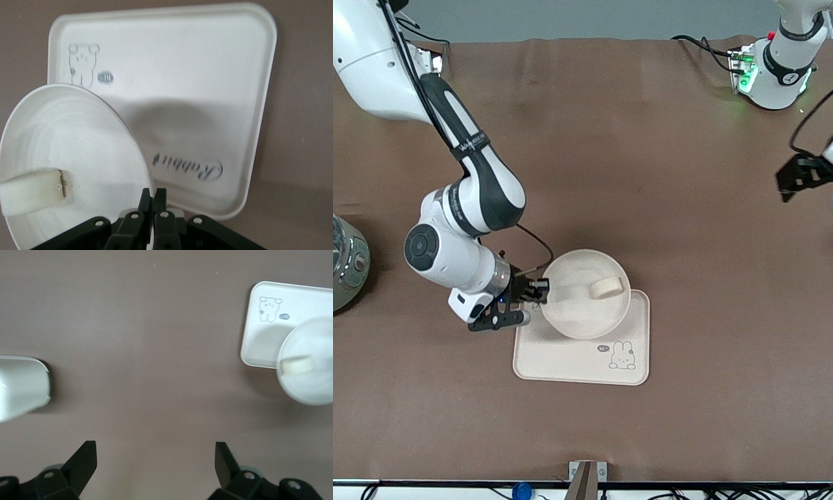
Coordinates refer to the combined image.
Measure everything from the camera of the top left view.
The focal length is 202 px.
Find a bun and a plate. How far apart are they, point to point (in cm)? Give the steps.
Bun: pixel (31, 193), depth ≈ 20.3 cm
Plate: pixel (78, 156), depth ≈ 20.9 cm
Offset in the image plane ≈ 6.0 cm
Depth offset = 20.9 - 20.3 = 0.6 cm
Total distance = √(offset in the image plane² + depth offset²) = √(6.0² + 0.6²) = 6.0 cm
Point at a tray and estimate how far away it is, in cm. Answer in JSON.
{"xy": [198, 104], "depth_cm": 22.3}
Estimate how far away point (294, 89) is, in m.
0.188
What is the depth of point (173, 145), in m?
0.242
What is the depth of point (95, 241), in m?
0.102
